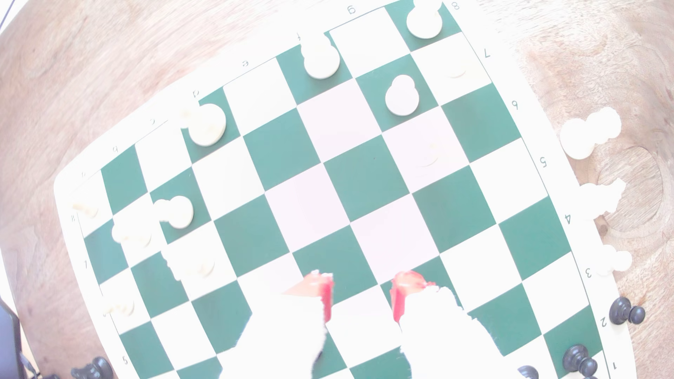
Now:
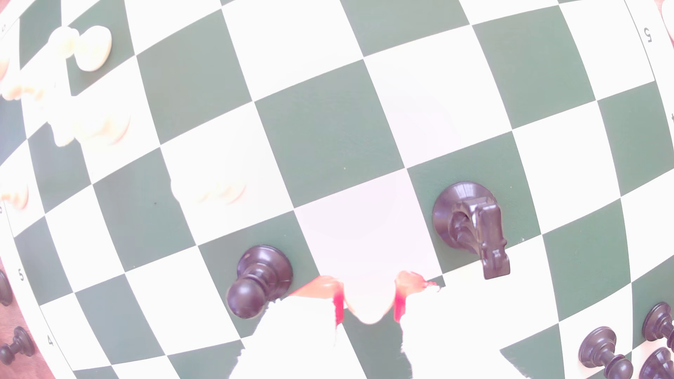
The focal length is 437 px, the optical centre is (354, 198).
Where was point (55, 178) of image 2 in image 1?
[158, 296]
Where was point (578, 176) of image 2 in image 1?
[488, 275]
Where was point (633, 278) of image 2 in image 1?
[543, 331]
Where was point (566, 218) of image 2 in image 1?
[482, 301]
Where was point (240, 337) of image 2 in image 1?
out of view
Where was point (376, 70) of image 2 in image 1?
[358, 231]
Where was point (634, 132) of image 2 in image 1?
[530, 239]
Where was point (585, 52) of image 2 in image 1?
[489, 195]
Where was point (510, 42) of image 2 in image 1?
[436, 202]
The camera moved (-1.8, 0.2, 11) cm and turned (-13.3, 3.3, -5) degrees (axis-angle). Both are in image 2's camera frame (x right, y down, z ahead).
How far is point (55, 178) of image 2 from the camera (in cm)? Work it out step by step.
Match in image 1: (158, 296)
Lens distortion: too large to triangulate
Depth by eye ≈ 14.1 cm
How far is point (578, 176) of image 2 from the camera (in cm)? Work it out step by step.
Match in image 1: (488, 275)
Lens distortion: too large to triangulate
Depth by eye ≈ 13.3 cm
